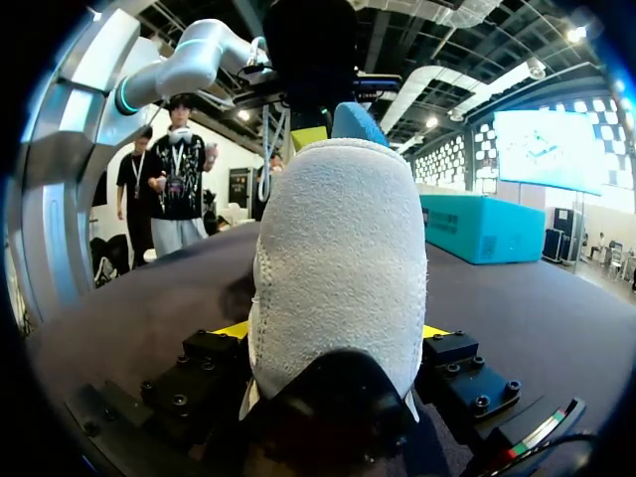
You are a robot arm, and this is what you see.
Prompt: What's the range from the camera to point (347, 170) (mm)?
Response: Somewhere near 67 mm.

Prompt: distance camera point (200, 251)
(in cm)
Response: 37.9 cm.

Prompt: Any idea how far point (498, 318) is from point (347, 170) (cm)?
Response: Straight line: 22.9 cm.

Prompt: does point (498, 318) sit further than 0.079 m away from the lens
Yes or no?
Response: Yes.

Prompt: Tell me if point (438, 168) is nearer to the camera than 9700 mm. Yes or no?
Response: Yes.

